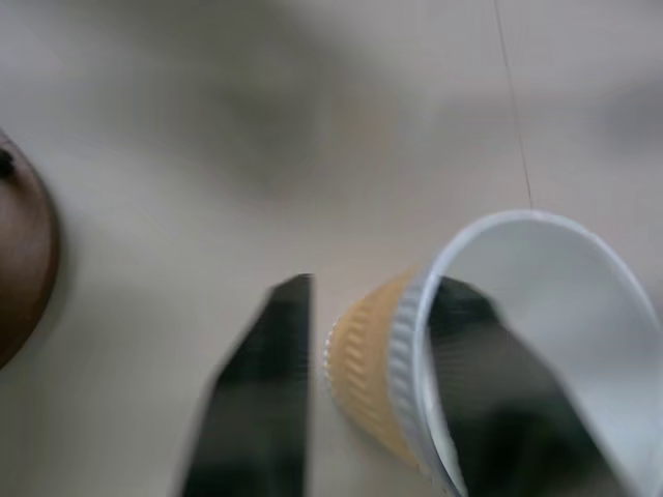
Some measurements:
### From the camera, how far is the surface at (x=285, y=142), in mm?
about 184 mm

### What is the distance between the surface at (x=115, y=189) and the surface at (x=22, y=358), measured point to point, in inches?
about 2.6 in

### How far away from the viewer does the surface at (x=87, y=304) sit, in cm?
about 14.3 cm

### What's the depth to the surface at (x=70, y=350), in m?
about 0.138 m

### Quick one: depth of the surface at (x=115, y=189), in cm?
about 15.4 cm

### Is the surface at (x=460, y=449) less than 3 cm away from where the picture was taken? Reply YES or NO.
NO

